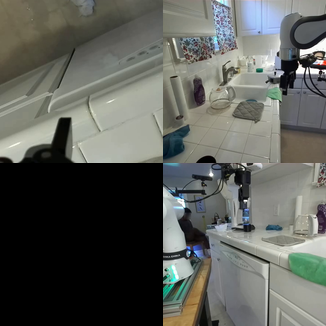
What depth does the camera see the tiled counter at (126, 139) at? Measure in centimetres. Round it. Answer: 37 cm
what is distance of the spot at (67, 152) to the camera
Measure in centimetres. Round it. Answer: 13 cm
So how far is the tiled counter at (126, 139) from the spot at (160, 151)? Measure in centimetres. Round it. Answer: 5 cm
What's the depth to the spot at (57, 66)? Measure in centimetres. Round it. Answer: 91 cm
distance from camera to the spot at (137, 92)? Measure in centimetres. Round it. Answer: 35 cm
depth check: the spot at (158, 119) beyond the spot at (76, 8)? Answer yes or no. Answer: no
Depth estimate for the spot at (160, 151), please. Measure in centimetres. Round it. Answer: 37 cm
